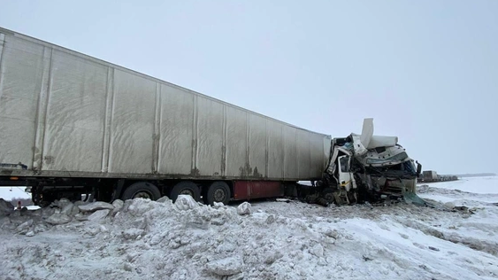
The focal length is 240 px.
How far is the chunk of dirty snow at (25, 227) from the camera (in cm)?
413.1
